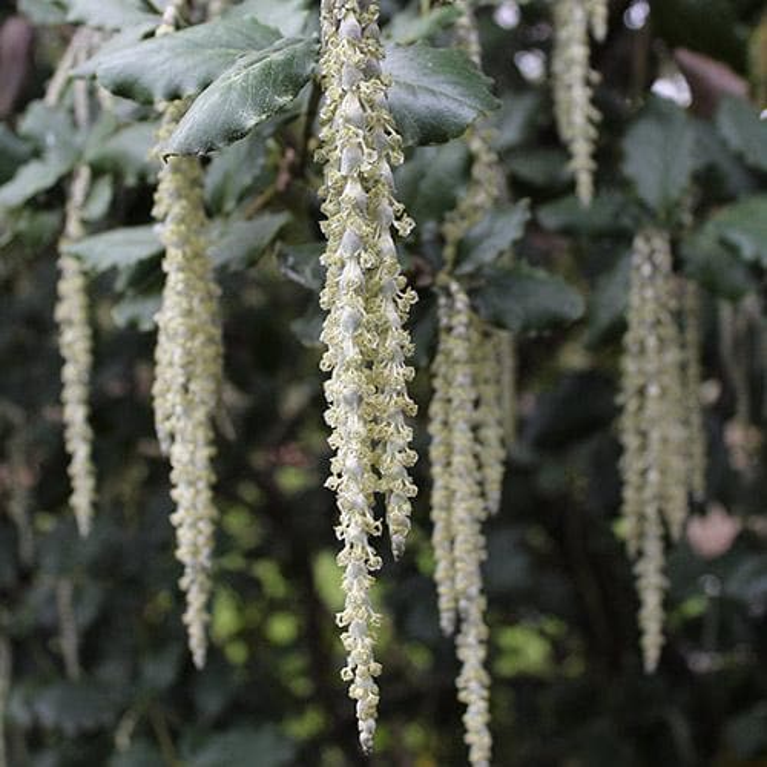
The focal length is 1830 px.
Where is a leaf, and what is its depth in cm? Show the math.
Pixel: (180, 59)
Edges: (80, 72), (276, 31)
Size in the image = √((276 - 80)² + (72 - 31)²) = 200 px
Actual size ≈ 5.7 cm
Distance from the camera = focal length · actual size / size in the image = 1830 · 5.7 / 200 = 52.2 cm
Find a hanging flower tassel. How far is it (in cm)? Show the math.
Pixel: (189, 373)
Edges: (175, 102), (198, 663)
Size in the image = √((198 - 175)² + (663 - 102)²) = 561 px
Actual size ≈ 17.0 cm
Distance from the camera = focal length · actual size / size in the image = 1830 · 17.0 / 561 = 55.5 cm
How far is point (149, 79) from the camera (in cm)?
51.4
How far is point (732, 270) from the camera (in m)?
0.687
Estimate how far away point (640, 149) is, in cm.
70.9
